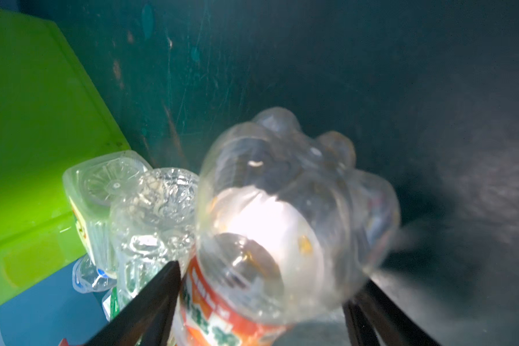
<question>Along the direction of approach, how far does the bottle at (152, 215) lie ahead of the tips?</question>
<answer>23 mm</answer>
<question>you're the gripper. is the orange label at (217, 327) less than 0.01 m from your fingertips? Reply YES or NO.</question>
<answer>NO</answer>
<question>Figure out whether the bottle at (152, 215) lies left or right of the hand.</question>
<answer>Left</answer>
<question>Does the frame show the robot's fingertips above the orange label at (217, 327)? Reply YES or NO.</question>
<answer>YES</answer>
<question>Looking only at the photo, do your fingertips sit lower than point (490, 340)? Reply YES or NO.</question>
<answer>NO</answer>
